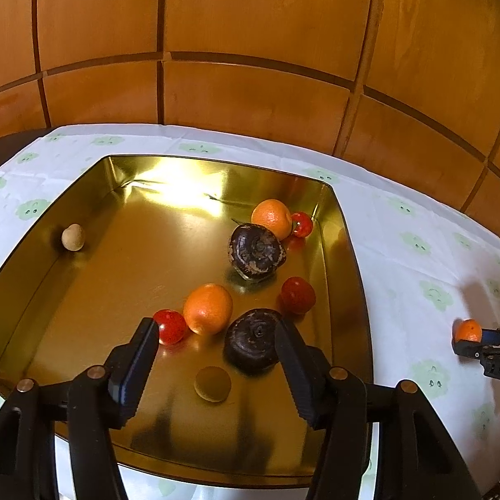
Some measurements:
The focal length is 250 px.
### Which direction, as seen by the camera, would carry the small pale beige fruit near 72,235 away from the dark round fruit near 255,252 rather than toward it: left or right?
left

### After swapping the positions of the small pale beige fruit near 72,235 and the dark round fruit near 255,252 in an editor, which side of the dark round fruit near 255,252 is the small pale beige fruit near 72,235 on, right or left?
right

